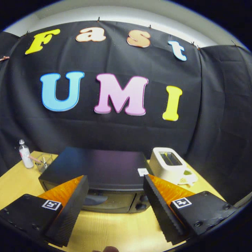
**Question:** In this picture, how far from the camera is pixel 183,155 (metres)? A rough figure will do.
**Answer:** 1.06 metres

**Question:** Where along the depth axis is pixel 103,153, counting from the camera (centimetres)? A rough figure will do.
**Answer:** 40 centimetres

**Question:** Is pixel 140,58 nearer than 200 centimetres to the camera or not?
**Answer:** yes

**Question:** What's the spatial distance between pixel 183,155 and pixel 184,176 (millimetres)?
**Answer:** 635 millimetres

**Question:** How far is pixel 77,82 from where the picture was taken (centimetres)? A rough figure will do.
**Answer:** 69 centimetres

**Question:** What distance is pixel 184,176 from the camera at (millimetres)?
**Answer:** 498 millimetres

